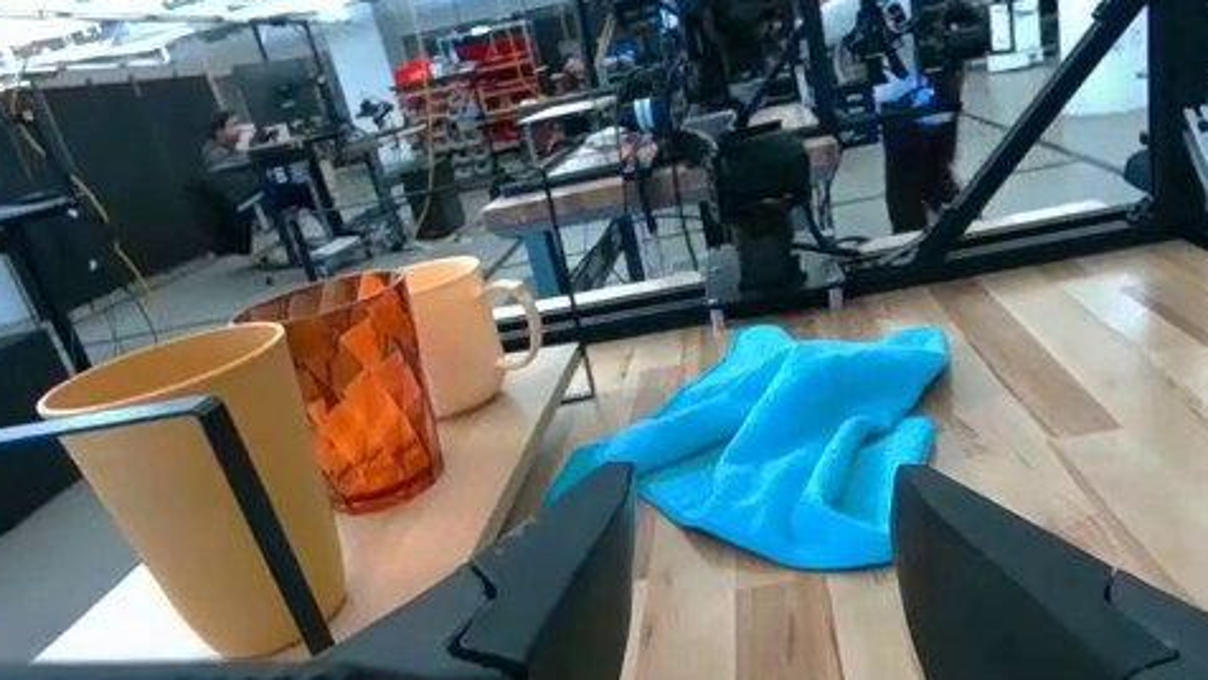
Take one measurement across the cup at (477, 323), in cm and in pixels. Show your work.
Physical size ≈ 9.5 cm
Edge pixels: (465, 257), (491, 397)
Apparent size = √((491 − 465)² + (397 − 257)²) = 142 px
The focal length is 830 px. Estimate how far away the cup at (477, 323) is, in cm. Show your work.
Depth = focal length × physical size ÷ apparent size = 830 × 9.5 ÷ 142 = 55.5 cm
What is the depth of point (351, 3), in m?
4.51
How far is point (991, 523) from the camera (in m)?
0.09
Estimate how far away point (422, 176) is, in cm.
469.5
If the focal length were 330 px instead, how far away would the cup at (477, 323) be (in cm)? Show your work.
Depth = focal length × physical size ÷ apparent size = 330 × 9.5 ÷ 142 = 22.1 cm
